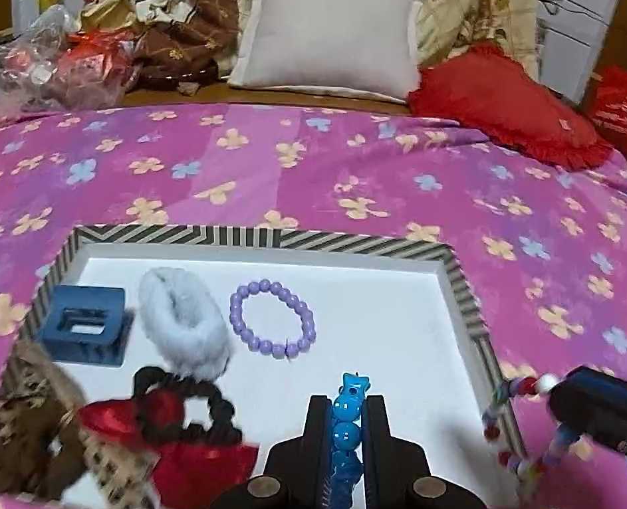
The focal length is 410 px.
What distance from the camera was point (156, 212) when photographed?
378 millimetres

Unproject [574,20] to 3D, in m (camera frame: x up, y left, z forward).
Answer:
(0.754, -0.764, 0.912)

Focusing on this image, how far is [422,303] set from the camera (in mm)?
333

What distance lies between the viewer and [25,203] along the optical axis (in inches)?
15.63

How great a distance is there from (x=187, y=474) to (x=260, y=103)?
27.57 inches

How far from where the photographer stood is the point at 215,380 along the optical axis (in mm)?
260

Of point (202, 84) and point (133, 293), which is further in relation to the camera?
point (202, 84)

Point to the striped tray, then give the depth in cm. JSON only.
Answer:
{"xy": [281, 241], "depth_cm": 33.7}

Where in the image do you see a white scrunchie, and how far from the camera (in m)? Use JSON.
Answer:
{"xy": [182, 322], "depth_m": 0.238}

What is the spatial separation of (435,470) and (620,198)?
2.184 feet

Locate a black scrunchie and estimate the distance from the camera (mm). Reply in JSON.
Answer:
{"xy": [189, 408], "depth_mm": 241}

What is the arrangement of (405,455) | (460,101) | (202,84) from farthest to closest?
(202,84)
(460,101)
(405,455)

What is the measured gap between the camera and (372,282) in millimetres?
346

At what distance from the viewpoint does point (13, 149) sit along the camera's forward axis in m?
0.502

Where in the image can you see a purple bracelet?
(272,318)

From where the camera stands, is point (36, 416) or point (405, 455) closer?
point (405, 455)

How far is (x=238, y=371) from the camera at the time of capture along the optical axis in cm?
26.8

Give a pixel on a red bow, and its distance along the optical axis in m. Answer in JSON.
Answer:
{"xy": [201, 464], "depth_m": 0.194}

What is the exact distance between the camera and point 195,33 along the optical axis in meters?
0.732

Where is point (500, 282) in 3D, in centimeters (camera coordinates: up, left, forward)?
(-2.5, -18.2, 37.1)

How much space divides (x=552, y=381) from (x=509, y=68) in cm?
85.4

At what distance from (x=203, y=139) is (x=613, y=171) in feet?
2.432

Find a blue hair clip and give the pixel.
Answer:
(82, 324)
